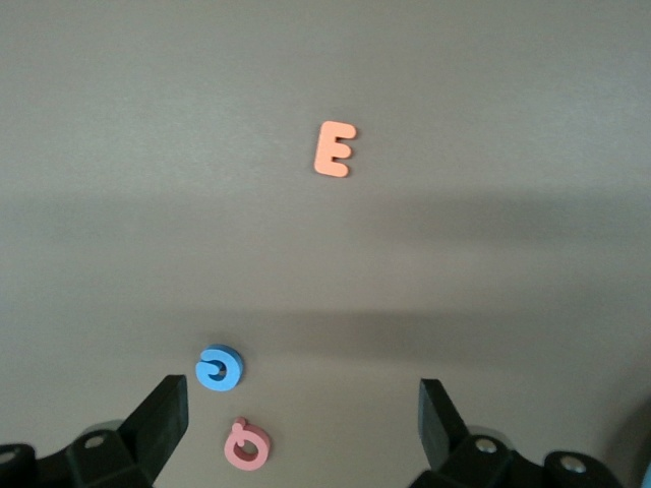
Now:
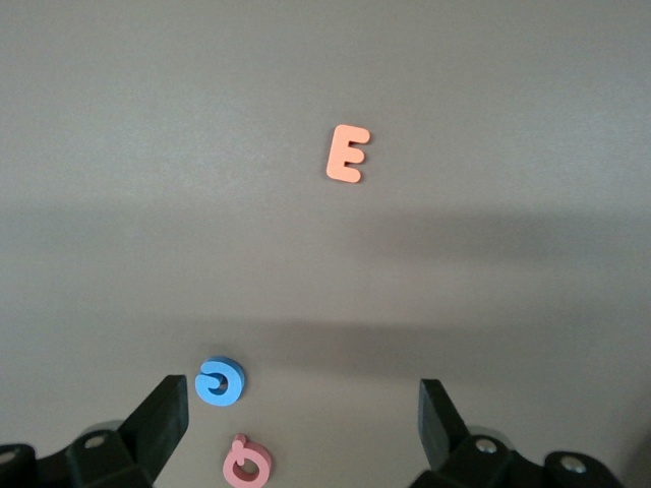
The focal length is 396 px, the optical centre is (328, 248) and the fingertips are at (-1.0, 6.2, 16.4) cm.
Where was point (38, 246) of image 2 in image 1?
[43, 242]
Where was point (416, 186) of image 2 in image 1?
[402, 179]
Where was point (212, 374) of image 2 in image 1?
[212, 361]
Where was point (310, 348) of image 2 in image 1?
[305, 335]
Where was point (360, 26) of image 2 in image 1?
[344, 24]
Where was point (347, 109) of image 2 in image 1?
[333, 105]
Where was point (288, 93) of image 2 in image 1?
[276, 91]
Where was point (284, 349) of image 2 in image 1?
[280, 336]
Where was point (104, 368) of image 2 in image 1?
[109, 357]
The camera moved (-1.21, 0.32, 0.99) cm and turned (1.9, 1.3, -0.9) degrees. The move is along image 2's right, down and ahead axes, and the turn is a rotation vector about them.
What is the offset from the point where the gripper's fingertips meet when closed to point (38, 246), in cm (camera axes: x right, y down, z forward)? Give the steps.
In image 1: (43, 242)
Lens distortion: small
With the camera's turn undone = (43, 242) rotated by (-1.9, -1.3, 0.9) degrees = (29, 251)
Parallax in x = 29 − 38 = -9 px, too small to triangulate
Depth ≈ 26.2 cm
Right of the camera ≈ -19.5 cm
Down from the camera ≈ -0.1 cm
Offset = (right, down, depth) − fingertips = (-19.5, -0.1, 26.2) − (-1.0, 6.2, 16.4) = (-18.5, -6.3, 9.8) cm
Between the fingers? no
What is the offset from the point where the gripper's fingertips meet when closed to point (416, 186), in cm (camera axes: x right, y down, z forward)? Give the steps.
In image 1: (402, 179)
Lens distortion: small
With the camera's turn undone = (402, 179) rotated by (-1.9, -1.3, 0.9) degrees = (393, 194)
Parallax in x = 393 − 416 = -23 px
Pixels from centre = 393 − 328 = 65 px
Depth = (focal length × move right − pixels from centre × move ahead) ÷ parallax = (396 × (-1.21) − 65 × 0.99) ÷ (-23) = (-479.16 − 64.35) ÷ (-23) = -543.51 ÷ (-23) = 23.6 cm
Right of the camera = (x − centre x) × depth ÷ focal length = (416 − 328) × 23.6 ÷ 396 = 5.2 cm
Down from the camera = (y − centre y) × depth ÷ focal length = (186 − 248) × 23.6 ÷ 396 = -3.7 cm
Offset = (right, down, depth) − fingertips = (5.2, -3.7, 23.6) − (-1.0, 6.2, 16.4) = (6.2, -9.9, 7.2) cm
Between the fingers? no
